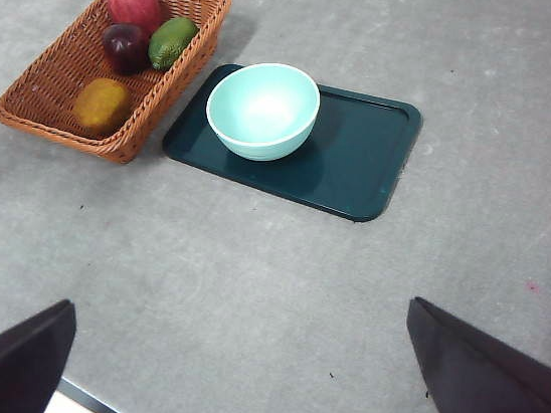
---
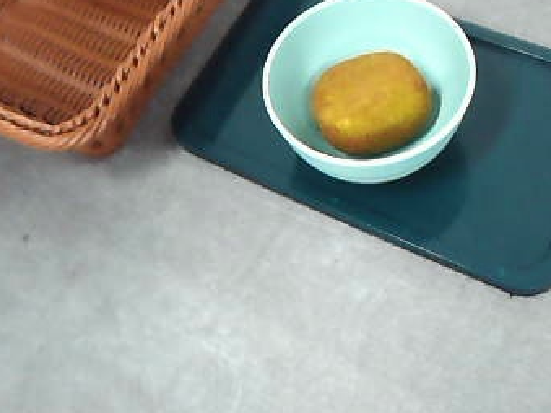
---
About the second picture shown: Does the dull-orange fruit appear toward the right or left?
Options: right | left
right

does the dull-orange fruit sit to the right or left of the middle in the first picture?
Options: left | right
left

